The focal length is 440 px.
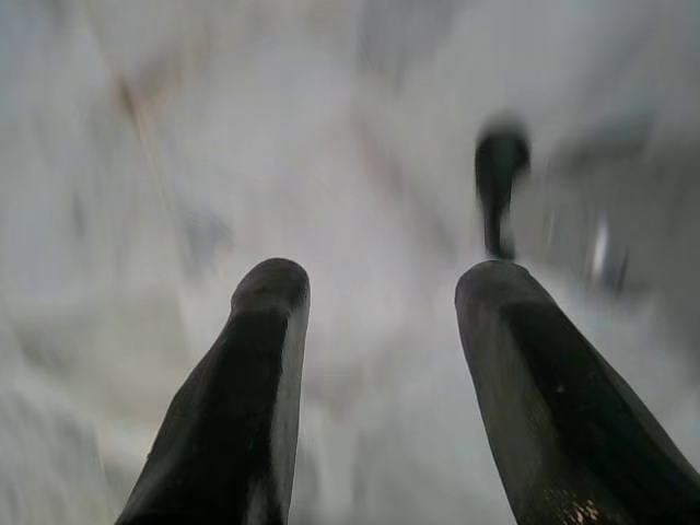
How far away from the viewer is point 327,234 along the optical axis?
622 millimetres

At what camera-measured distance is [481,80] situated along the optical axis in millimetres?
542

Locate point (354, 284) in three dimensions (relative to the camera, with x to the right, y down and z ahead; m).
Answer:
(0.003, 0.023, 0.635)

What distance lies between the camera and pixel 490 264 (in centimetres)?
9.9

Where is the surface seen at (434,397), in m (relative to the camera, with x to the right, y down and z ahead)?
(0.123, 0.192, 0.659)

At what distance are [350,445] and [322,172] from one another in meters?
0.430

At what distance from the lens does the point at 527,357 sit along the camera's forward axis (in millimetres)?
66

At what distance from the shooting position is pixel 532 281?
9.2cm

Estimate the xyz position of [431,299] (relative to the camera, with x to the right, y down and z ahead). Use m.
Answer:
(0.111, 0.043, 0.621)

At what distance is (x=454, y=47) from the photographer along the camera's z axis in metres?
0.537

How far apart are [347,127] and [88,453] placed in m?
0.782

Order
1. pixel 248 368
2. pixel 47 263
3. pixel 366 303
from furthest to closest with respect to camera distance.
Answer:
pixel 47 263 → pixel 366 303 → pixel 248 368

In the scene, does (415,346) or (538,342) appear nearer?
(538,342)

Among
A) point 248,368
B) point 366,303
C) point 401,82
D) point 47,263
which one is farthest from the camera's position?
point 47,263

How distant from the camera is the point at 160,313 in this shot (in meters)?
0.735

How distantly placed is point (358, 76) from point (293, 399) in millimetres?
560

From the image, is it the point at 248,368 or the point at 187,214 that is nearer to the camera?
the point at 248,368

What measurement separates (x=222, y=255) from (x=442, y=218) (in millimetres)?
327

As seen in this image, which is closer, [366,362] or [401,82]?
[401,82]

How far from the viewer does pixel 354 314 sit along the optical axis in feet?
2.115

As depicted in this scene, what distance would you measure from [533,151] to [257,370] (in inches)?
22.12

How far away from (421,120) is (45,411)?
86.9 centimetres

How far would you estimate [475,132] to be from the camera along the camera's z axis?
1.819ft
